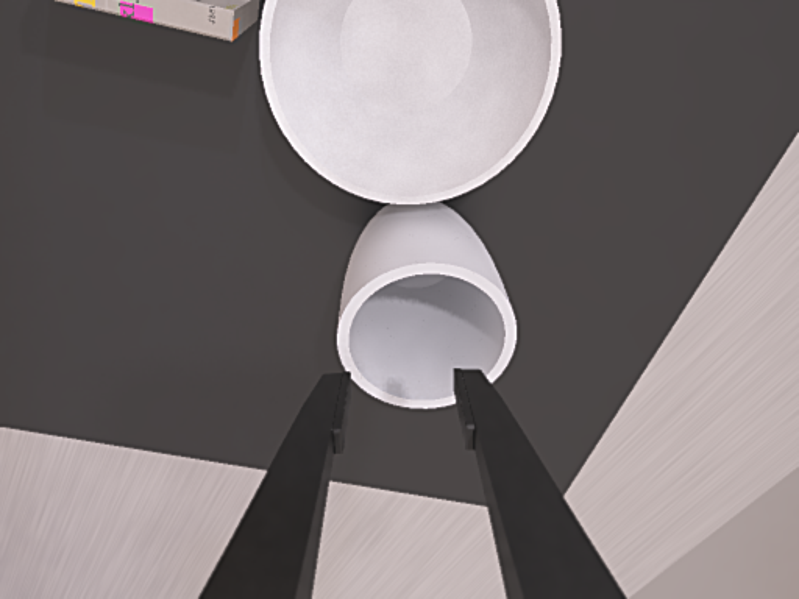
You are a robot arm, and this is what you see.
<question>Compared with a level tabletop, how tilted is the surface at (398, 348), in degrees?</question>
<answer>87</answer>
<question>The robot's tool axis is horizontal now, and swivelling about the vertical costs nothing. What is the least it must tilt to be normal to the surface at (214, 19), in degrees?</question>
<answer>90</answer>
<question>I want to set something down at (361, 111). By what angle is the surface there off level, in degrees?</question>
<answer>51</answer>
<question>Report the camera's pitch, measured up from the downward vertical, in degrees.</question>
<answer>33</answer>
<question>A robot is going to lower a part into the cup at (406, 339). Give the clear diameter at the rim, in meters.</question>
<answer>0.06</answer>
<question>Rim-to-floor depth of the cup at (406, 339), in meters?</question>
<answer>0.07</answer>
